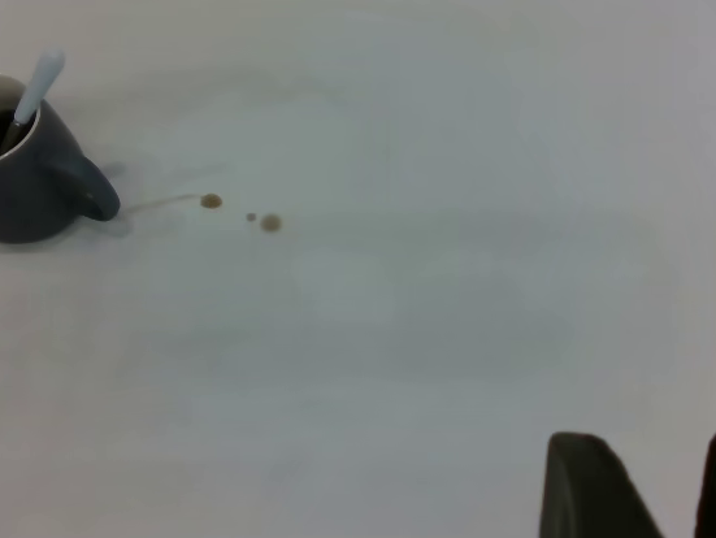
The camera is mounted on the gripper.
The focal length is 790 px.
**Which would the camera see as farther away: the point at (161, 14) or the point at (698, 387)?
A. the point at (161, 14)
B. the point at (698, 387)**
A

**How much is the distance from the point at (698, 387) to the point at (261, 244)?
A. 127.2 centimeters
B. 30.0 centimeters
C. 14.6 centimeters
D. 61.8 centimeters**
B

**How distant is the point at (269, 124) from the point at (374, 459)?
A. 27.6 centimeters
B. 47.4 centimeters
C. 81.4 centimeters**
A

